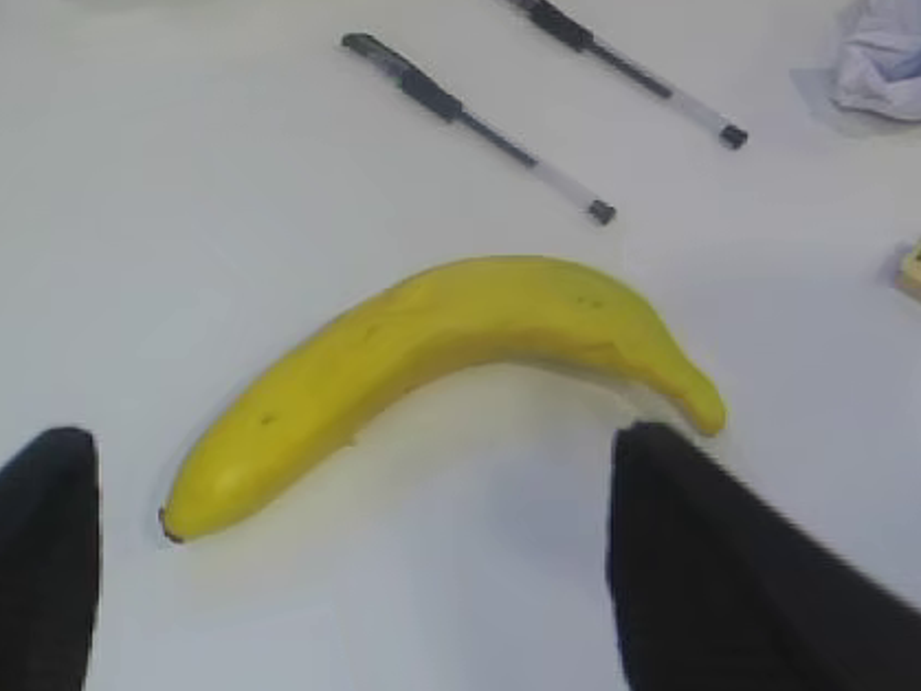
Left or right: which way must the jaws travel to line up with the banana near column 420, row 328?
right
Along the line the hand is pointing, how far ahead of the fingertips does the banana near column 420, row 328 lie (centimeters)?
24.2 centimeters
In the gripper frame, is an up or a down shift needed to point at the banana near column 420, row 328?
down
